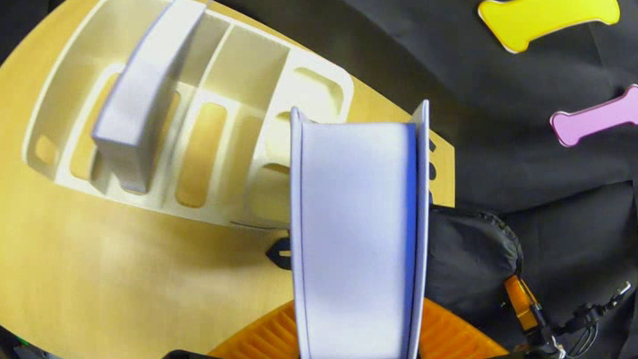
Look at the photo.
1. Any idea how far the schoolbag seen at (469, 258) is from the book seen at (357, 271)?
38.5 cm.
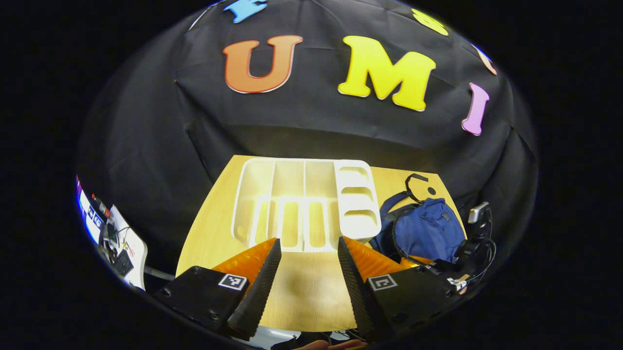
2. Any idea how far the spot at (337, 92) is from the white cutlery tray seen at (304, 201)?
40.3 cm.
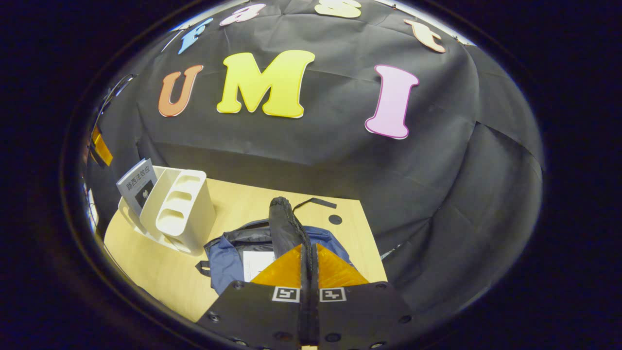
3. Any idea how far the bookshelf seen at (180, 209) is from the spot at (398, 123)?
77.0 cm.
